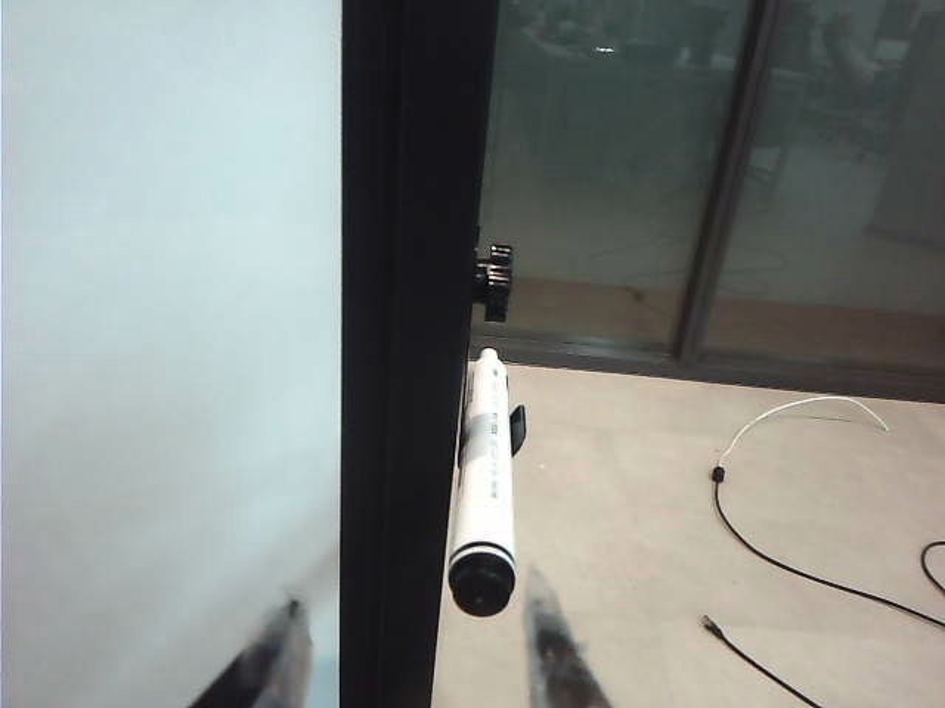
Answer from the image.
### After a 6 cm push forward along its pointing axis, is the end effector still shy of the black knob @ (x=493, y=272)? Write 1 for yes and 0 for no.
1

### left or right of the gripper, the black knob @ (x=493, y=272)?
right

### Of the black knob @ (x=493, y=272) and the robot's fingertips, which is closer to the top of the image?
the black knob @ (x=493, y=272)

